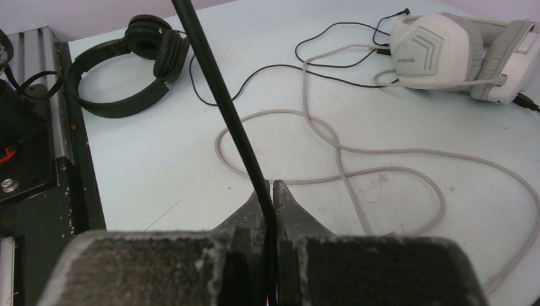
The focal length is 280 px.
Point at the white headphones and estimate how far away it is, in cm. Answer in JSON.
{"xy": [439, 41], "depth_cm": 30.8}
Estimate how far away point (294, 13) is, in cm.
54.2
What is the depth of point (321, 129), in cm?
34.1
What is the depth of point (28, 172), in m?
0.292
